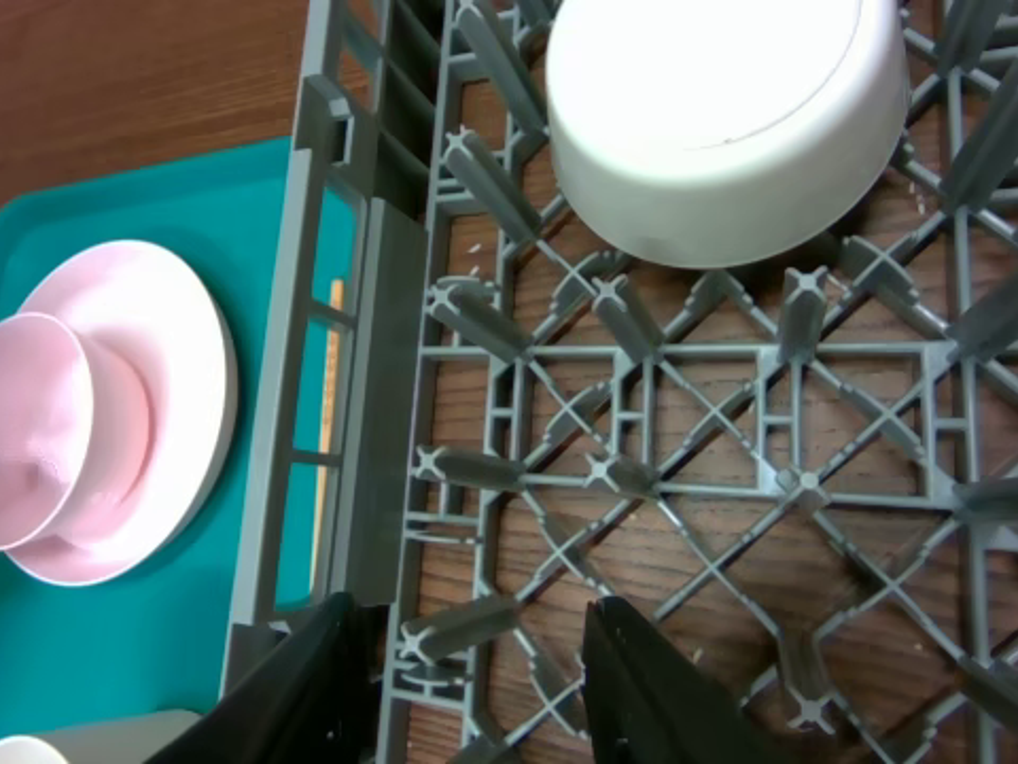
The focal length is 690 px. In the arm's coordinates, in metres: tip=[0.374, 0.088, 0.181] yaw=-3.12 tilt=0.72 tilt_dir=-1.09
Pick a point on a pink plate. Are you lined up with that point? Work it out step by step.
Pink plate: pixel (124, 293)
Going straight down, the gripper lands at: (646, 562)
Offset right in the picture ≈ -0.287 m
Offset up in the picture ≈ 0.140 m
Picture right, in the arm's axes = (cos(yaw), sin(yaw)) = (cos(-3.12), sin(-3.12)) = (-1.000, -0.022)
Picture up, in the arm's axes = (-sin(yaw), cos(yaw)) = (0.022, -1.000)
Move = offset right × picture right + offset up × picture up = -0.287 × (-1.000, -0.022) + 0.140 × (0.022, -1.000) = (0.290, -0.134) m
New position = tip + move = (0.374, 0.088) + (0.290, -0.134) = (0.664, -0.046) m
Distance to move = √(0.290² + (-0.134)²) = 0.319 m
Lined up (within 0.02 m)? 0.319 ≥ 0.02, so no
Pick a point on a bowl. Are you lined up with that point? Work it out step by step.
Bowl: pixel (47, 402)
Going straight down, the gripper lands at: (646, 562)
Offset right in the picture ≈ -0.326 m
Offset up in the picture ≈ 0.078 m
Picture right, in the arm's axes = (cos(yaw), sin(yaw)) = (cos(-3.12), sin(-3.12)) = (-1.000, -0.022)
Picture up, in the arm's axes = (-sin(yaw), cos(yaw)) = (0.022, -1.000)
Move = offset right × picture right + offset up × picture up = -0.326 × (-1.000, -0.022) + 0.078 × (0.022, -1.000) = (0.328, -0.071) m
New position = tip + move = (0.374, 0.088) + (0.328, -0.071) = (0.702, 0.017) m
Distance to move = √(0.328² + (-0.071)²) = 0.336 m
Lined up (within 0.02 m)? 0.336 ≥ 0.02, so no
